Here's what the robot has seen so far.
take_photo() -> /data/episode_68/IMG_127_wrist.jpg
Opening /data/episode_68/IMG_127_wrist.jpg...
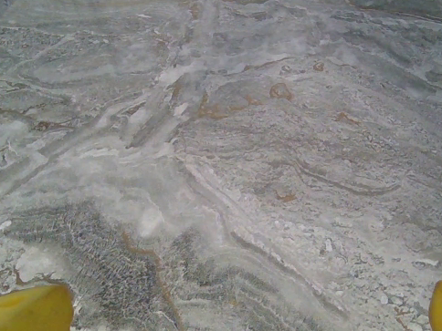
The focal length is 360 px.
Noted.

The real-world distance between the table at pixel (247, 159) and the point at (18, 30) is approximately 22.6 centimeters.
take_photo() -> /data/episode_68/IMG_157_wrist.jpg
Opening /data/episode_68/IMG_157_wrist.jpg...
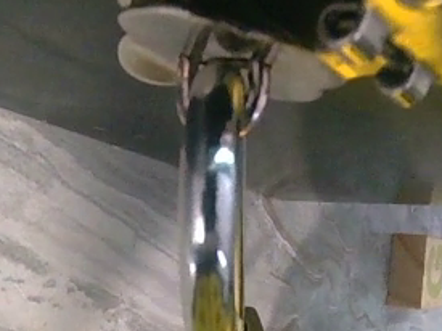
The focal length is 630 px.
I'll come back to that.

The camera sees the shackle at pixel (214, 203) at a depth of 6.2 centimeters.
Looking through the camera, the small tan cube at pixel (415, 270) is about 24.7 centimeters away.
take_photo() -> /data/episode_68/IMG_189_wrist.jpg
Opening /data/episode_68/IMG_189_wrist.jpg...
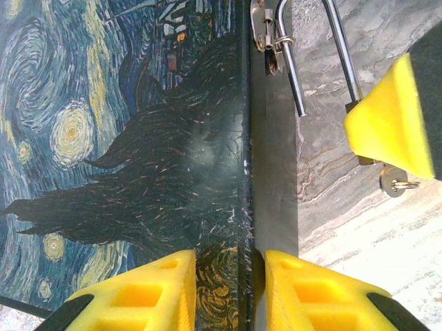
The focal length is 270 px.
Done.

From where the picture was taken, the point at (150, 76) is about 10.7 centimeters away.
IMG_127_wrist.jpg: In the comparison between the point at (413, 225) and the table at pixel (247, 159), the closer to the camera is the point at (413, 225).
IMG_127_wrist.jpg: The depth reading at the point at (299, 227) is 16.2 centimeters.
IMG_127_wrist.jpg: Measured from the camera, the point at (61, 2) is 31.1 centimeters away.
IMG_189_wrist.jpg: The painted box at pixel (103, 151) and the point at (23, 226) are 7.0 centimeters apart.
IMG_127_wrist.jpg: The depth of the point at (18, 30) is 29.1 centimeters.
